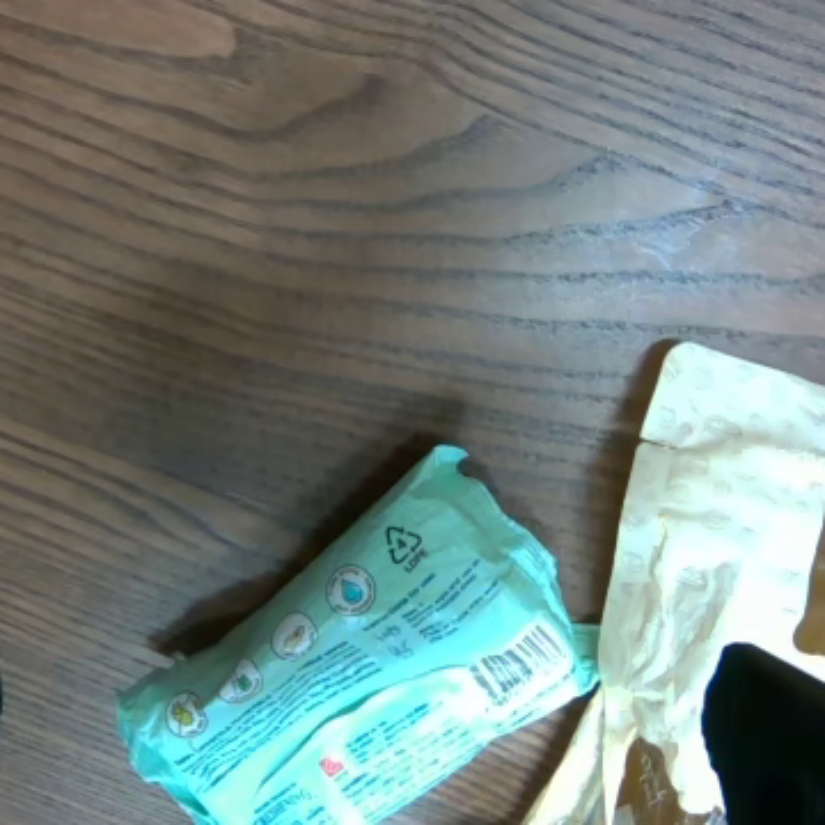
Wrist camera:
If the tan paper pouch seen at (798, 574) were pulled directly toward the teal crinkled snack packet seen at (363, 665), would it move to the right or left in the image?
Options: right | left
left

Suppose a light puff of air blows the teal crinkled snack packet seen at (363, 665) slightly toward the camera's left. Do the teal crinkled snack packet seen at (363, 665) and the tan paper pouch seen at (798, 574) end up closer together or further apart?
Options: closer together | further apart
further apart

